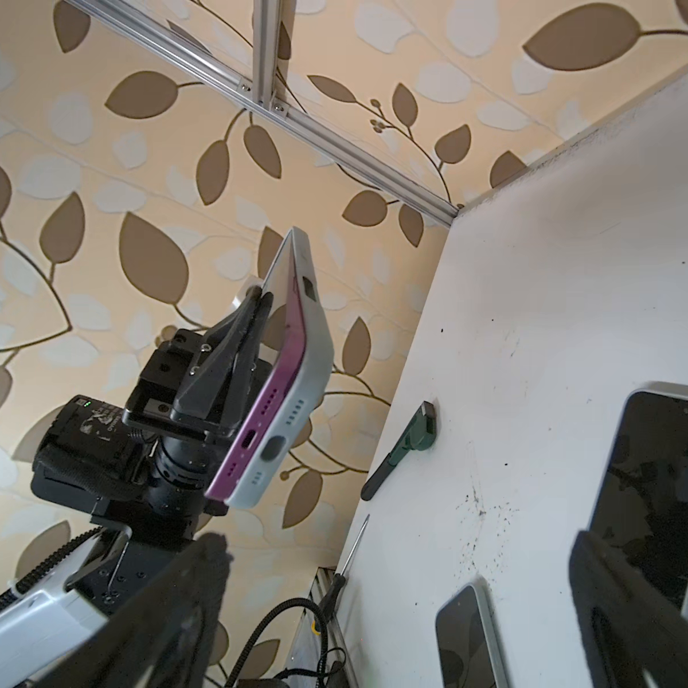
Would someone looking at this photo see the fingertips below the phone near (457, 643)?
No.
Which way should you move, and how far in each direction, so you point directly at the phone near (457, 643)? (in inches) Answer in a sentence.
Relative to where the gripper currently aims, the phone near (457, 643) lies 2.3 in right and 12.2 in down.
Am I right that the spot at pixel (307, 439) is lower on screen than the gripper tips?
No.
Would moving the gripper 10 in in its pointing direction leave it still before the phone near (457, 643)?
No.
